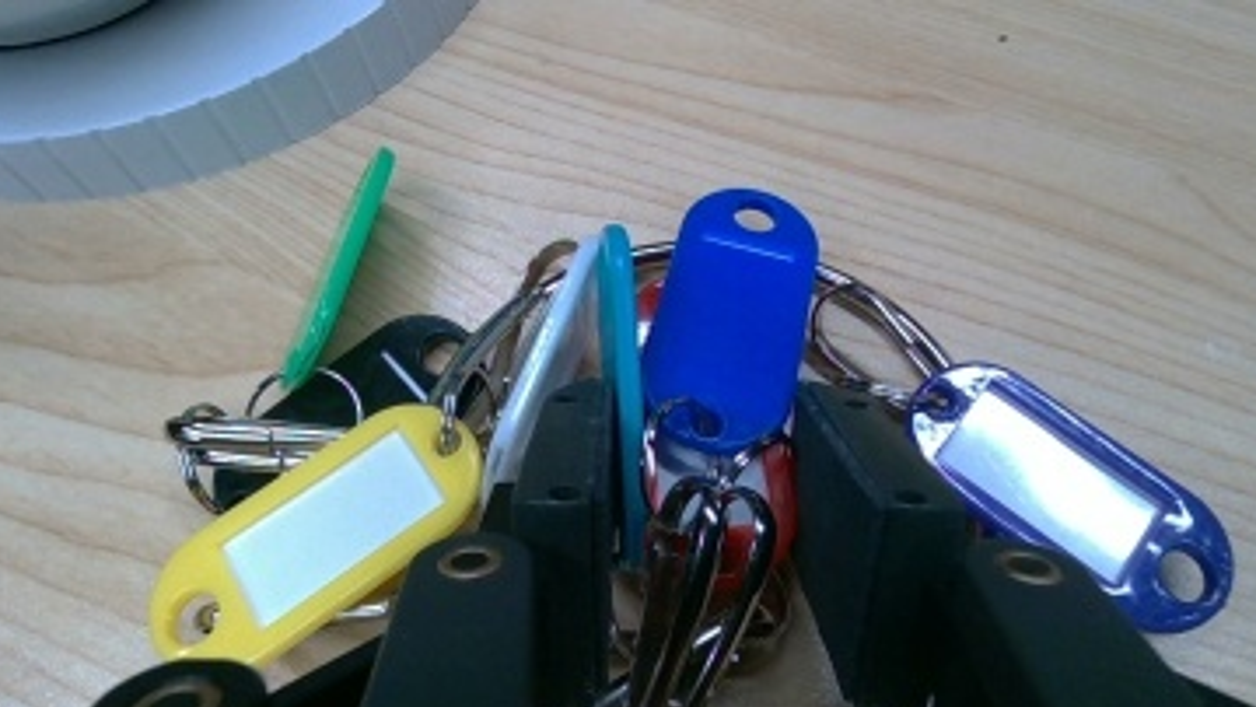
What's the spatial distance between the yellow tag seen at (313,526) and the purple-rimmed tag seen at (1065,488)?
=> 10.0cm
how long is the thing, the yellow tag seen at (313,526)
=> 4.1cm
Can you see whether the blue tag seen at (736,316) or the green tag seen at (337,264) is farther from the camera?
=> the green tag
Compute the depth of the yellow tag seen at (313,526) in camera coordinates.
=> 9.3cm
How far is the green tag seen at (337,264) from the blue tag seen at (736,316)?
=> 7.4cm
